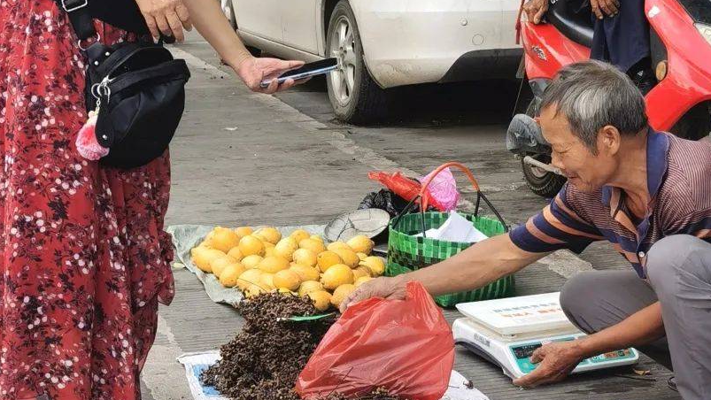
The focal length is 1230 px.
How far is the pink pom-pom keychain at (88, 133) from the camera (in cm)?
289.1
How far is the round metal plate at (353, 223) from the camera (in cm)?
506.6
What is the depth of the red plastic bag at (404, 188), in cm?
519.1
